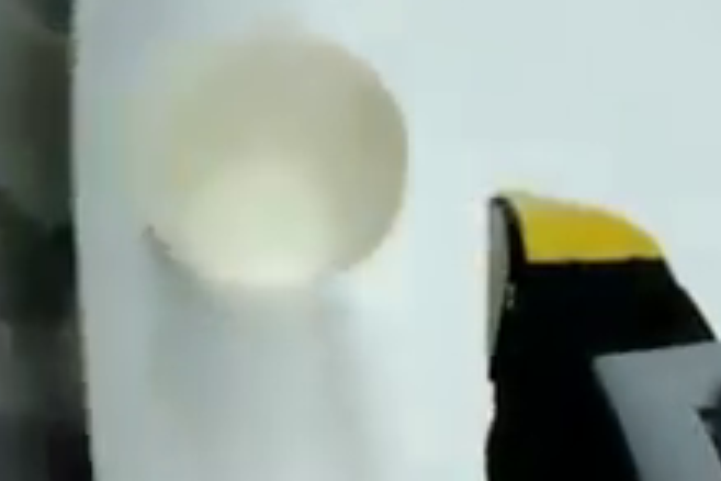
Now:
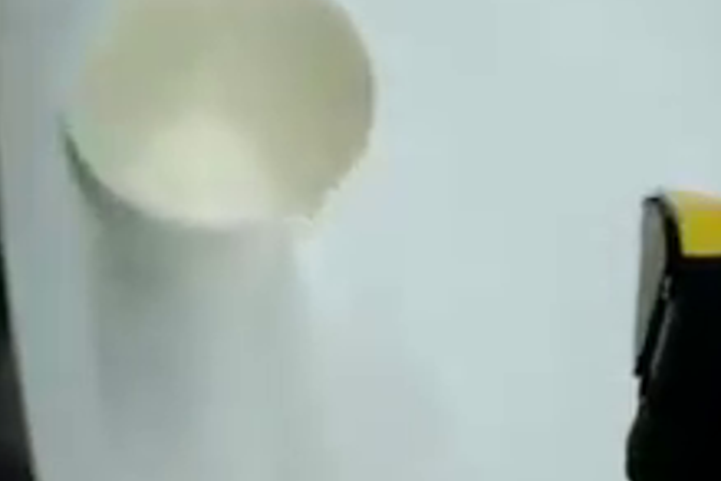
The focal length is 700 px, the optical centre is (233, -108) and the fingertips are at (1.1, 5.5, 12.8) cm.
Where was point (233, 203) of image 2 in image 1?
[277, 263]
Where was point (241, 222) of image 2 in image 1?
[284, 284]
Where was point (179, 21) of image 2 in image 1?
[226, 86]
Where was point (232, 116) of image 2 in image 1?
[271, 178]
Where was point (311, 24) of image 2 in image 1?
[345, 92]
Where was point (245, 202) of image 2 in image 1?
[288, 263]
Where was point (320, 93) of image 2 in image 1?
[355, 161]
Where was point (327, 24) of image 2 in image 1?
[361, 90]
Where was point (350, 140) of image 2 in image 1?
[384, 208]
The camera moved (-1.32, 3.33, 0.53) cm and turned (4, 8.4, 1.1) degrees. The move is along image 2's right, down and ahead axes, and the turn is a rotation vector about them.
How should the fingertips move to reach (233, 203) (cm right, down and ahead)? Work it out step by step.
Match in image 1: (277, 263)
Lens distortion: too large to triangulate
Depth by eye ≈ 13.9 cm
Right of the camera ≈ 0.0 cm
Down from the camera ≈ 6.6 cm
Offset = (right, down, depth) - fingertips = (0.0, 6.6, 13.9) - (1.1, 5.5, 12.8) = (-1.1, 1.1, 1.1) cm
Between the fingers? maybe
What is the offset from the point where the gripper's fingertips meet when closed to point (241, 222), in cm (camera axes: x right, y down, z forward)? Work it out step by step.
Match in image 1: (284, 284)
Lens distortion: too large to triangulate
Depth by eye ≈ 13.4 cm
Right of the camera ≈ 0.2 cm
Down from the camera ≈ 6.9 cm
Offset = (right, down, depth) - fingertips = (0.2, 6.9, 13.4) - (1.1, 5.5, 12.8) = (-0.9, 1.4, 0.6) cm
Between the fingers? maybe
